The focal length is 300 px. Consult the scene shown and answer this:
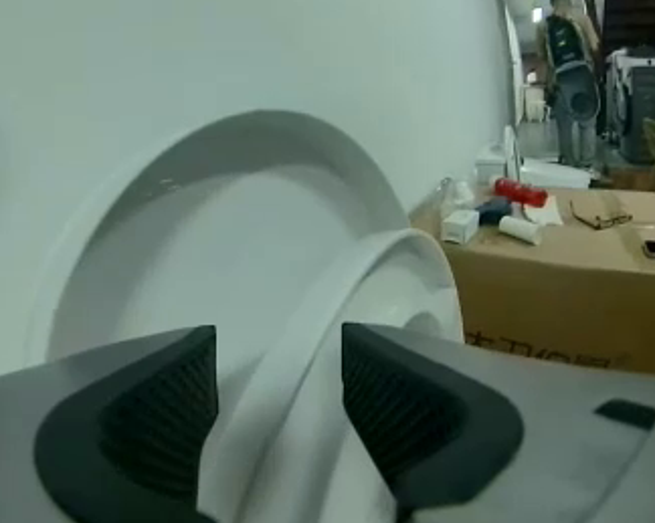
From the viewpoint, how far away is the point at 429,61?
2.778 ft

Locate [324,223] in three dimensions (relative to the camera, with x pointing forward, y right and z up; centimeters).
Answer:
(26.2, -0.2, 3.2)

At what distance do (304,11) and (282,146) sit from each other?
1.284 ft

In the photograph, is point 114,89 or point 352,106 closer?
point 114,89

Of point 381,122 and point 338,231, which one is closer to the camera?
point 338,231

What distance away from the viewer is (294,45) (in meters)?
0.409

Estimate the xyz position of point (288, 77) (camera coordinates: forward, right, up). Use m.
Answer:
(0.418, -0.056, 0.286)

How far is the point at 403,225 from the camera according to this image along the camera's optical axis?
320 mm

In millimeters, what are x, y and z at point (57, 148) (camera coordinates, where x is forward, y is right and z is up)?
(211, -257, 95)

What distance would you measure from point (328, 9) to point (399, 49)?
0.314m

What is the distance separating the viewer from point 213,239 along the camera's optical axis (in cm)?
17.2

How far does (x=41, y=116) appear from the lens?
18.8 cm

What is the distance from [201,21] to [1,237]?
1.104 feet

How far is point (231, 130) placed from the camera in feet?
0.522

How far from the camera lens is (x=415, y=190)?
875 millimetres

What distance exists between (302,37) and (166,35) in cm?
24.9

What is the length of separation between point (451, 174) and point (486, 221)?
0.423 metres

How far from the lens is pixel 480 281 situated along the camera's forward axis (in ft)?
2.253

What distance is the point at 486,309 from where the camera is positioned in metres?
0.702

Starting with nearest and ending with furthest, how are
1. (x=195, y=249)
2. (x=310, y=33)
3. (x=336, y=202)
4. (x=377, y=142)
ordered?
(x=195, y=249) < (x=336, y=202) < (x=310, y=33) < (x=377, y=142)

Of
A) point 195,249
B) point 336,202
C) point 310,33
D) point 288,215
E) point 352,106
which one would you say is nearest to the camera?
point 195,249

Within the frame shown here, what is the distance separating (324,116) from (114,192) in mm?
478
